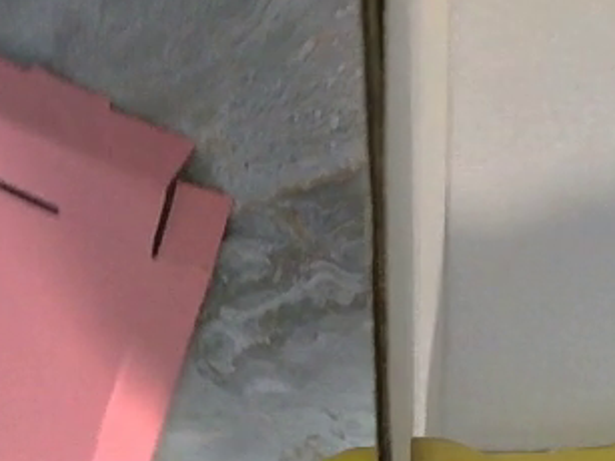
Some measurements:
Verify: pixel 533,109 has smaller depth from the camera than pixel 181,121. yes
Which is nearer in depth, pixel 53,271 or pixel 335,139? pixel 335,139
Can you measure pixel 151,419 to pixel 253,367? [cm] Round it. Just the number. 6
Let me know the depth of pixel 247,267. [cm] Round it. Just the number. 35
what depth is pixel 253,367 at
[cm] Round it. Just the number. 37
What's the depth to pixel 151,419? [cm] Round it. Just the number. 39
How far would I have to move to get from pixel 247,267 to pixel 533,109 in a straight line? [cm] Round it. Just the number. 15
